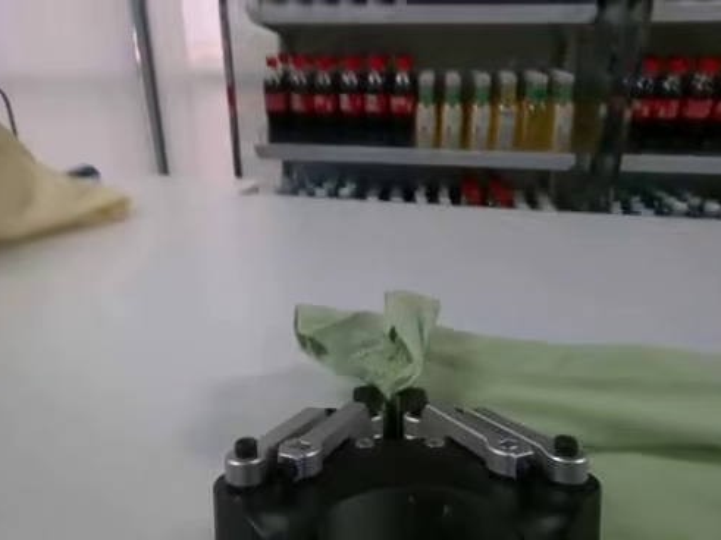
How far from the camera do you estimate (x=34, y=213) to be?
48.3 centimetres

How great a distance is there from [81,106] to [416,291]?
7.185ft

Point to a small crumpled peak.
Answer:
(375,342)

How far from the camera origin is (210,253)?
1.489 feet

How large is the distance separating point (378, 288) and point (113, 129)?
2.11m

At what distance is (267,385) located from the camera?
0.27m

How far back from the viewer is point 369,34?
154.6 centimetres

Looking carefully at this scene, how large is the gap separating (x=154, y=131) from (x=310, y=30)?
0.93m

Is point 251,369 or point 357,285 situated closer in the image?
point 251,369

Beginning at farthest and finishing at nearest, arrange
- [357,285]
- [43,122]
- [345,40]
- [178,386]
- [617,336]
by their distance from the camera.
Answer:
[43,122]
[345,40]
[357,285]
[617,336]
[178,386]

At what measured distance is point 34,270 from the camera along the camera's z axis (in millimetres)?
418

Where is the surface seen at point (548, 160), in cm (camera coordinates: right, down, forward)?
(50.1, -29.0, 129.1)

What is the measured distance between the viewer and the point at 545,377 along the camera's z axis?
273mm

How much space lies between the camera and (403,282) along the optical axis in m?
0.40

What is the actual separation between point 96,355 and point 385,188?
4.325 ft

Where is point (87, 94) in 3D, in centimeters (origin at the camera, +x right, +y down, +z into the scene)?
(-114.8, -73.5, 202.9)

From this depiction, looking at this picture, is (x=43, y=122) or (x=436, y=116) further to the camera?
(x=43, y=122)

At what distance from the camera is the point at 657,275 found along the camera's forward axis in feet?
1.35
